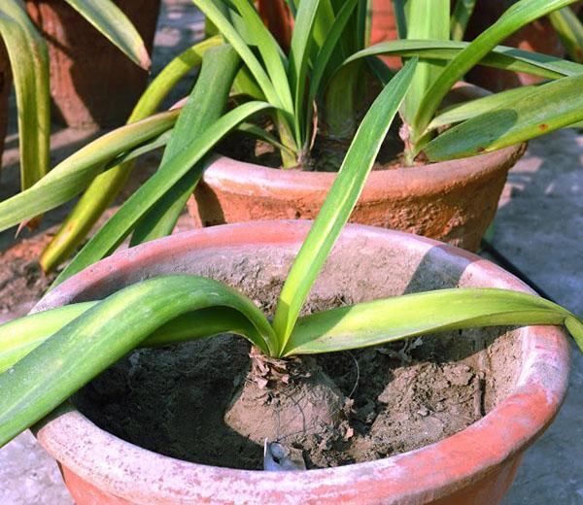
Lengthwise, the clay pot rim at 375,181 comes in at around 1.0 feet.
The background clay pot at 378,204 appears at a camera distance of 4.1 feet.
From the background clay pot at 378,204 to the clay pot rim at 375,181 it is 0.1 feet.
